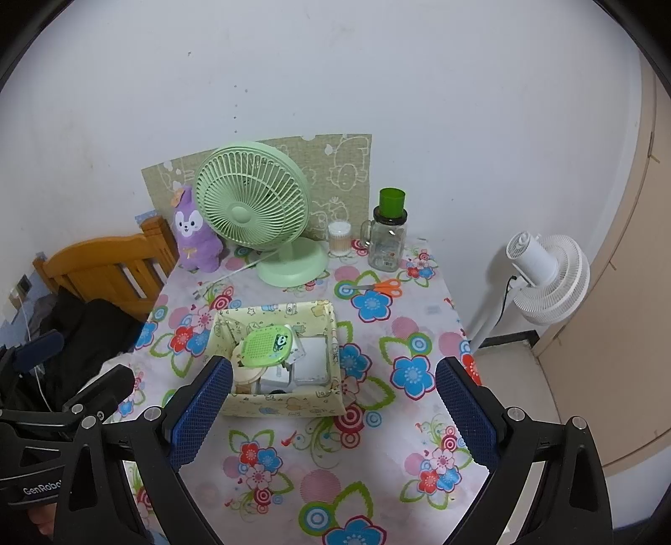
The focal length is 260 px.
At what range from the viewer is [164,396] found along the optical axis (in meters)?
0.378

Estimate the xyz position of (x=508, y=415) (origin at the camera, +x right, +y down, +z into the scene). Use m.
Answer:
(0.057, 0.042, 0.062)

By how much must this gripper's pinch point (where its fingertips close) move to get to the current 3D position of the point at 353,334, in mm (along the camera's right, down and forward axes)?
(35, 52, 345)

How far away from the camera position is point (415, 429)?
340 mm

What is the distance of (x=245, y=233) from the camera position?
16.87 inches

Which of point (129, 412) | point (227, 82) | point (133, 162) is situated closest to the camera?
point (129, 412)

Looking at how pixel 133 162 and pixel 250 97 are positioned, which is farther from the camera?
pixel 133 162

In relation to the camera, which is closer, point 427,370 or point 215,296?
point 427,370

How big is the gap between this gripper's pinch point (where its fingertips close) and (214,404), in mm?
65

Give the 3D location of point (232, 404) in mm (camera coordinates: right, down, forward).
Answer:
(-138, 162, 309)

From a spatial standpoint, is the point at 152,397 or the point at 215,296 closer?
the point at 152,397

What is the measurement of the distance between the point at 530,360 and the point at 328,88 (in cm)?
156.5

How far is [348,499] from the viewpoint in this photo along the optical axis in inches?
10.62

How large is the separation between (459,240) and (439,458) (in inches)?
24.00

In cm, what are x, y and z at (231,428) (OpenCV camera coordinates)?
(-16.4, 22.8, 34.8)

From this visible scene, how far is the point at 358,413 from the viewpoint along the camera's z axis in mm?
368

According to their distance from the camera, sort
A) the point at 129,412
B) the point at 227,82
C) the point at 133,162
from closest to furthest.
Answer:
the point at 129,412, the point at 227,82, the point at 133,162

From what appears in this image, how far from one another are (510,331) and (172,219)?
1580 mm

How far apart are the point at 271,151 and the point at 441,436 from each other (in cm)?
50.4

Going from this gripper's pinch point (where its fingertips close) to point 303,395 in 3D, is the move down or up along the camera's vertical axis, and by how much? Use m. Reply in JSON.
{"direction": "down", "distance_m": 0.097}

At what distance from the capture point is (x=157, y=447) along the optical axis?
0.159 ft

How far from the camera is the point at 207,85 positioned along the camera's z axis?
1.256 feet

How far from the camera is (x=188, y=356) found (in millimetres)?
443

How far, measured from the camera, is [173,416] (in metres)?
0.064

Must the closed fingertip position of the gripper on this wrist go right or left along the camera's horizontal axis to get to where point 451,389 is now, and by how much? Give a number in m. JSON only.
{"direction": "right", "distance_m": 0.047}

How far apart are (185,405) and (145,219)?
2.394 ft

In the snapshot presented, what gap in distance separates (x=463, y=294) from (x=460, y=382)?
0.901m
